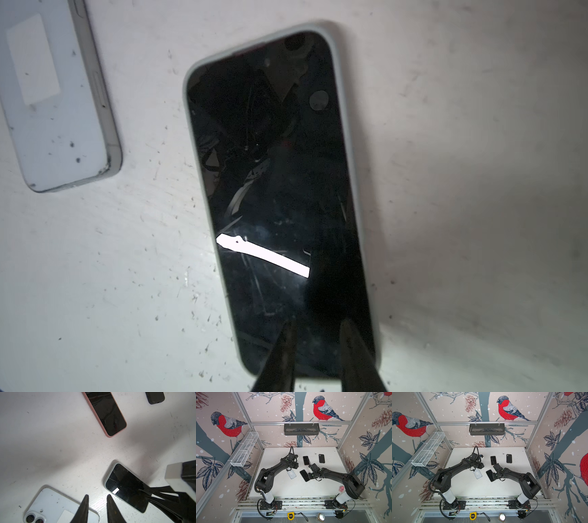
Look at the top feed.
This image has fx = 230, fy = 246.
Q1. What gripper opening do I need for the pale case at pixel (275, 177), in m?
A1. 0.074

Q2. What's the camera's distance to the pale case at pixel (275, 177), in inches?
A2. 4.1

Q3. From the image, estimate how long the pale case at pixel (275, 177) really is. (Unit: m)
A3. 0.152

